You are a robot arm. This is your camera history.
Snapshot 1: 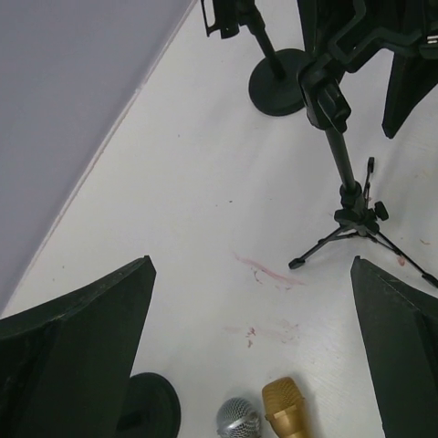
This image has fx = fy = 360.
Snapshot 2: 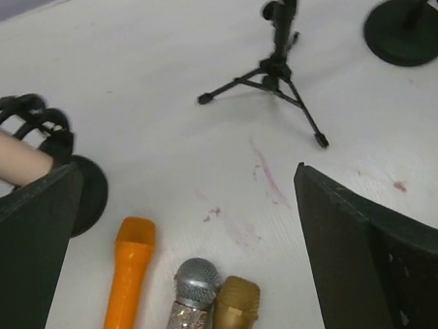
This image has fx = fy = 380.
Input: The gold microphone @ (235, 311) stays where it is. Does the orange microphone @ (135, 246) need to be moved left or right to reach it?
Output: right
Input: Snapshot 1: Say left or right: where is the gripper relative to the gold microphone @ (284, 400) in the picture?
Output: left
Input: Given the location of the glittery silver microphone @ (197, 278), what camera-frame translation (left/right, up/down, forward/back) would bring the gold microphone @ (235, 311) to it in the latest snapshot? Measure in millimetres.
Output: left by 40, up by 29 and forward by 15
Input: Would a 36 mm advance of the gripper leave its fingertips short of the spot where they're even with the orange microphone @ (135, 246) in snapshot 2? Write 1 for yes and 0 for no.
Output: 1
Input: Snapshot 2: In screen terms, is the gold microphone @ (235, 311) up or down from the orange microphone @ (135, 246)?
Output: down
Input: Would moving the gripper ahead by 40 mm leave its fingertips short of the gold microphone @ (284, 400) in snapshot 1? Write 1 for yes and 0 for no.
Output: 0
